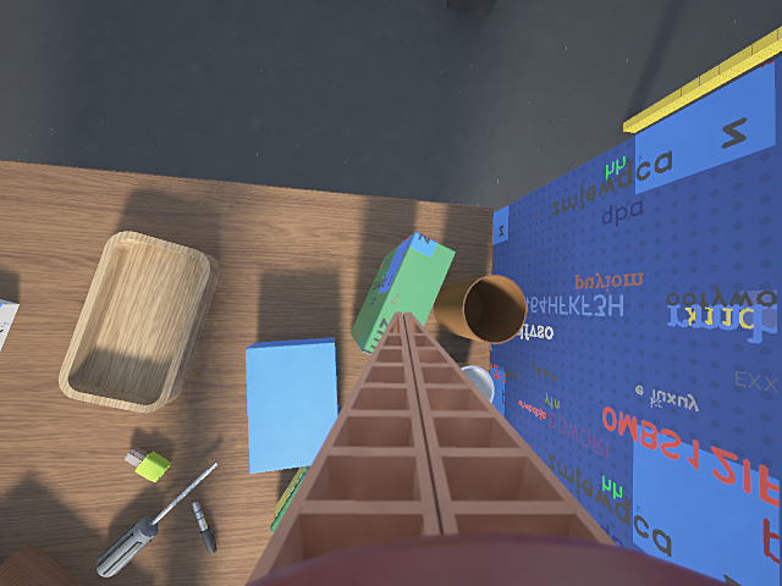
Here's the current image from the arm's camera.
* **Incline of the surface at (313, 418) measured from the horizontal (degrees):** 0
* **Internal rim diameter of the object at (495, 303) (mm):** 62
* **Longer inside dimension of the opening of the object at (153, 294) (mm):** 144
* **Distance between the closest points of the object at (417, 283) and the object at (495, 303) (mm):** 39
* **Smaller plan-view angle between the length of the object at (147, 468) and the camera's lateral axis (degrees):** 37
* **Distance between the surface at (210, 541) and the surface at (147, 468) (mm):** 97
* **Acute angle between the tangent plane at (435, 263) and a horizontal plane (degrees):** 0
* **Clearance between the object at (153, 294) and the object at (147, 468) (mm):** 43
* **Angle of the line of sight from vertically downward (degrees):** 11
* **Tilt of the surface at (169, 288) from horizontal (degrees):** 0
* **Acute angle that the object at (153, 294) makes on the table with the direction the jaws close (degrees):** 75
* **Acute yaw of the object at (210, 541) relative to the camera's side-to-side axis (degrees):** 71
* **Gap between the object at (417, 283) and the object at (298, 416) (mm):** 18
